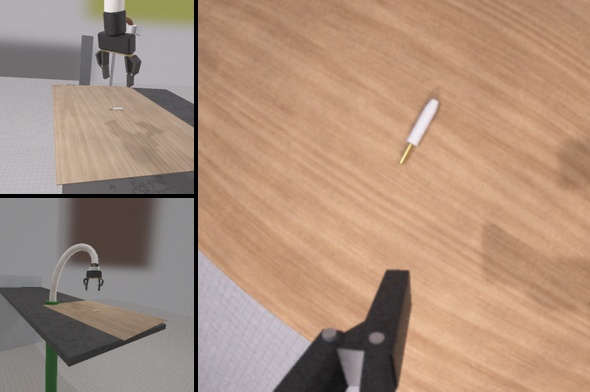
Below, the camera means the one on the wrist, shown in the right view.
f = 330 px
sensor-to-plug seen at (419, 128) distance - 243mm
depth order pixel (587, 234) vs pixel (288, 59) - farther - pixel (288, 59)
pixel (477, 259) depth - 249mm
